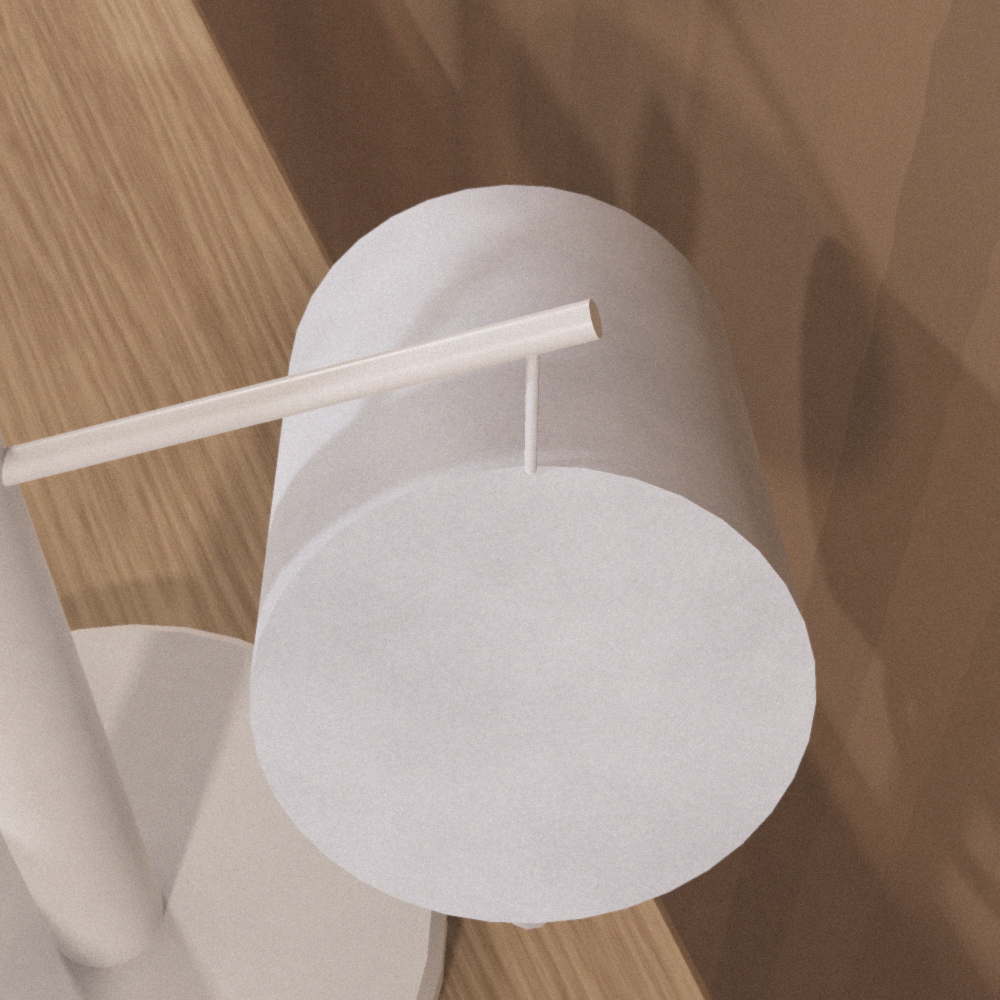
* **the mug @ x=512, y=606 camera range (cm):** 31.0
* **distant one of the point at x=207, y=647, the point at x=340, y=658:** point at x=207, y=647
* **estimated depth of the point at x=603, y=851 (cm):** 33.5
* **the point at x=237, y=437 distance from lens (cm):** 51.4
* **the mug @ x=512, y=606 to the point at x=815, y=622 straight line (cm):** 21.0
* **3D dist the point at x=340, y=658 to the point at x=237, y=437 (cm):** 20.8
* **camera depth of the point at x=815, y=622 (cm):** 50.5
